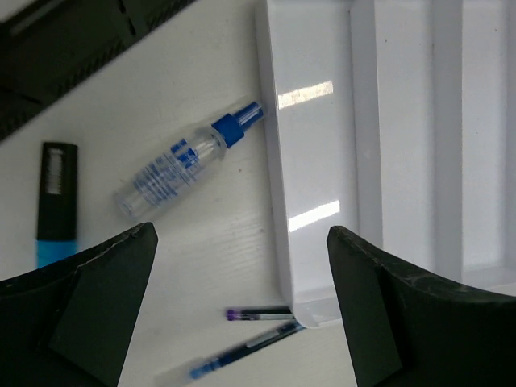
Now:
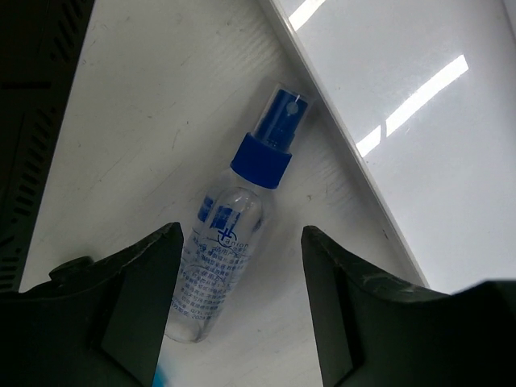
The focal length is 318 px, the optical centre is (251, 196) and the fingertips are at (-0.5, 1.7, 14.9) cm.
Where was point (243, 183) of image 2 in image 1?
[216, 133]
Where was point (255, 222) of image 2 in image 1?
[206, 163]
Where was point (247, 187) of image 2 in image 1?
[217, 136]
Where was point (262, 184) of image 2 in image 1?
[225, 139]
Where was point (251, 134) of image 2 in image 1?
[231, 114]
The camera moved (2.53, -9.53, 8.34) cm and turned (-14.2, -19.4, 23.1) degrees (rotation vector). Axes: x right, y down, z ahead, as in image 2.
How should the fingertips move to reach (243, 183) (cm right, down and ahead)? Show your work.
Same point in image 1: (216, 133)
Lens distortion: small
With the camera's turn undone = (216, 133) rotated by (14.2, 19.4, -23.1) degrees = (283, 44)
Shift in y = 44 − 183 = -139 px
Pixels from centre = 44 − 196 = -152 px
Depth = (focal length × move down − pixels from centre × move ahead) ÷ shift = (318 × (-9.53) − (-152) × 8.34) ÷ (-139) = (-3030.54 − (-1267.68)) ÷ (-139) = -1762.86 ÷ (-139) = 12.7 cm
Right of the camera = (x − centre x) × depth ÷ focal length = (243 − 251) × 12.7 ÷ 318 = -0.3 cm
Down from the camera = (y − centre y) × depth ÷ focal length = (183 − 196) × 12.7 ÷ 318 = -0.5 cm
Offset = (right, down, depth) − fingertips = (-0.3, -0.5, 12.7) − (-0.5, 1.7, 14.9) = (0.2, -2.2, -2.2) cm
Between the fingers? no
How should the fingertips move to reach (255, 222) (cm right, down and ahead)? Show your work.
Same point in image 1: (206, 163)
Lens distortion: small
With the camera's turn undone = (206, 163) rotated by (14.2, 19.4, -23.1) degrees = (286, 80)
Shift in y = 80 − 222 = -142 px
Pixels from centre = 80 − 196 = -116 px
Depth = (focal length × move down − pixels from centre × move ahead) ÷ shift = (318 × (-9.53) − (-116) × 8.34) ÷ (-142) = (-3030.54 − (-967.44)) ÷ (-142) = -2063.1 ÷ (-142) = 14.5 cm
Right of the camera = (x − centre x) × depth ÷ focal length = (255 − 251) × 14.5 ÷ 318 = 0.2 cm
Down from the camera = (y − centre y) × depth ÷ focal length = (222 − 196) × 14.5 ÷ 318 = 1.2 cm
Offset = (right, down, depth) − fingertips = (0.2, 1.2, 14.5) − (-0.5, 1.7, 14.9) = (0.7, -0.5, -0.4) cm
Between the fingers? yes
